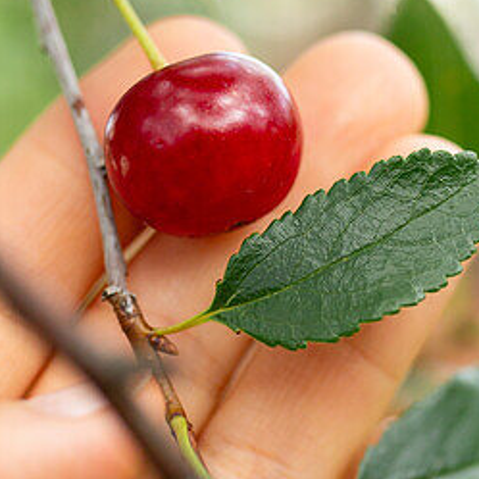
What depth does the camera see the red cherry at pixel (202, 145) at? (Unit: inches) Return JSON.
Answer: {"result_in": 6.6}
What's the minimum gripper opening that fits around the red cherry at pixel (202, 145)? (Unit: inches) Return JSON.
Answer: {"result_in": 0.8}
